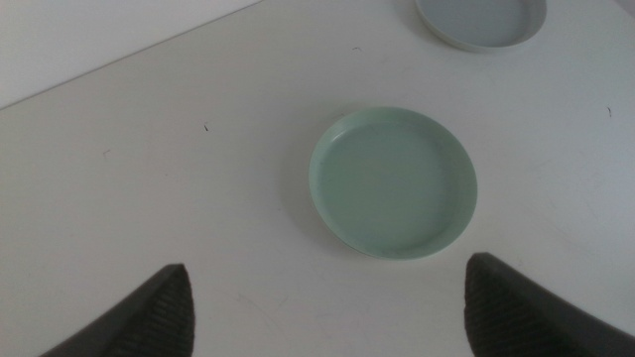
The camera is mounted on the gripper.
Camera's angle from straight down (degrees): 28
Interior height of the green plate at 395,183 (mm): 24
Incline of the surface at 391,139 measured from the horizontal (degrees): 15
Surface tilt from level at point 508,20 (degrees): 1
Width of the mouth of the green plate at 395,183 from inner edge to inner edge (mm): 179
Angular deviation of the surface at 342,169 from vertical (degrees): 83
